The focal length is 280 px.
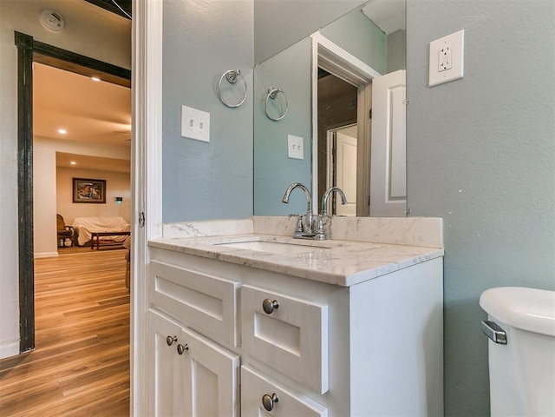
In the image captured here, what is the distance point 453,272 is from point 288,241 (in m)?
0.60

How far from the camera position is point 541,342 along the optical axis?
515 mm

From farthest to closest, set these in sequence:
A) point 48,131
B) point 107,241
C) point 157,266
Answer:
point 107,241 > point 48,131 > point 157,266

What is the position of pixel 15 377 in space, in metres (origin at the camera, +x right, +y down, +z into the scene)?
(-1.44, 0.93, 1.56)

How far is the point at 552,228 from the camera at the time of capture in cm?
68

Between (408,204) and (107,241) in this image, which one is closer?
(408,204)

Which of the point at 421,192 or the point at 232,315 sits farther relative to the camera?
the point at 421,192

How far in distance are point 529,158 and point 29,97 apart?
2594 mm

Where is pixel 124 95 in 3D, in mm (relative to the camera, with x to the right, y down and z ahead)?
(-1925, -1423, 3572)

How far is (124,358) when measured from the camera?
1.75 metres

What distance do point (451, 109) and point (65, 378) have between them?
2.18 meters

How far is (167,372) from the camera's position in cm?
95

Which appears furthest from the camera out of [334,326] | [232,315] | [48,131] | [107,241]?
[107,241]

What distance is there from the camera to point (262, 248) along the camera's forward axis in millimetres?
1263

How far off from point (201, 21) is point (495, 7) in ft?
3.65

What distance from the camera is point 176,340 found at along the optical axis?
891 millimetres

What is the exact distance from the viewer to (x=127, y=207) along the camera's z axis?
8602 millimetres

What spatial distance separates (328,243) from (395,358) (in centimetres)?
48

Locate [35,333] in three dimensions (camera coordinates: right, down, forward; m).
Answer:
(-1.73, 0.89, 2.02)

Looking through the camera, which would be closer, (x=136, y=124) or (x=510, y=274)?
(x=510, y=274)

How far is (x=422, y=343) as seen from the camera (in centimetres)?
73

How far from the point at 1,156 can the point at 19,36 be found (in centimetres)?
79

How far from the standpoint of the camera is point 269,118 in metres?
1.48
